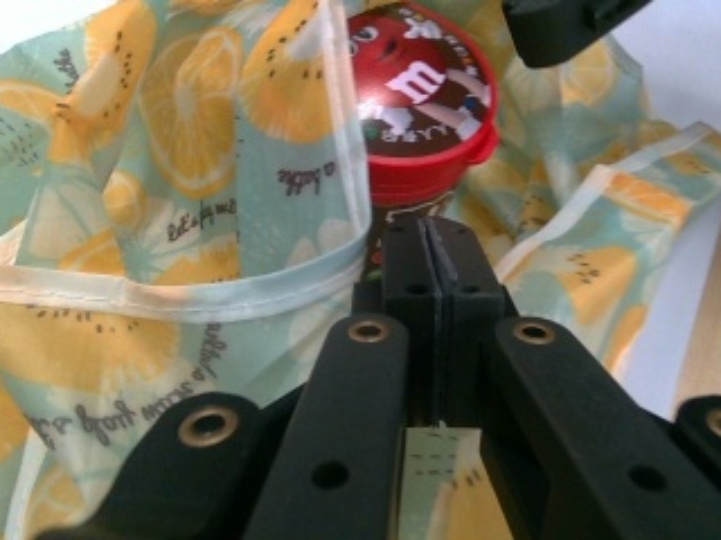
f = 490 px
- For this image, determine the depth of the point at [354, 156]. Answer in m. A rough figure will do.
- 0.11 m
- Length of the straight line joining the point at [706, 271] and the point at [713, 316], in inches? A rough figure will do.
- 1 in
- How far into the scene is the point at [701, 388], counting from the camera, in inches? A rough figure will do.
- 7 in
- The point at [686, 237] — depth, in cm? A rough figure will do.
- 22 cm
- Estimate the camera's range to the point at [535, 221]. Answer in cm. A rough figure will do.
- 18 cm
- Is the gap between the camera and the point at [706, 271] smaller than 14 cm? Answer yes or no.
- no
